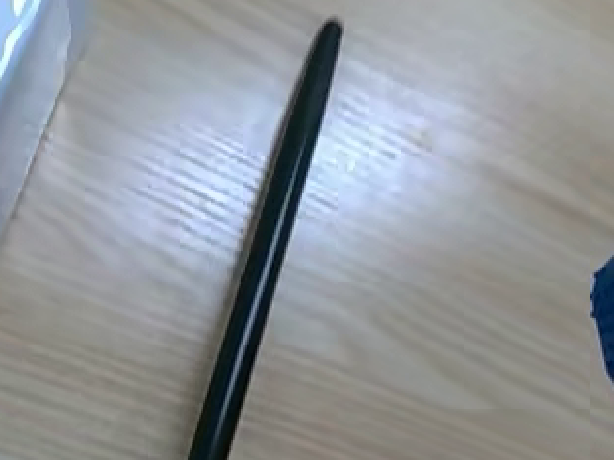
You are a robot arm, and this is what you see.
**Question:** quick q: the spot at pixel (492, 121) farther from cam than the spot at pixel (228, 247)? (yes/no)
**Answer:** Yes.

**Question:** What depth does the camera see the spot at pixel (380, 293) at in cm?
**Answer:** 26.2 centimeters.

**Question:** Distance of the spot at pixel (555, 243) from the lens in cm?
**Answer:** 28.5 centimeters.

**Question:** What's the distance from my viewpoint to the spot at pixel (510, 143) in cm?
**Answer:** 28.8 centimeters.

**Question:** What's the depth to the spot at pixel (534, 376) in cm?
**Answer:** 27.1 centimeters.

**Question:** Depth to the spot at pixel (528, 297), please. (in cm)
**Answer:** 27.7 centimeters.

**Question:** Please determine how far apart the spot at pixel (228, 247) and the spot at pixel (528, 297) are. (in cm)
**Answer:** 11.0 centimeters.

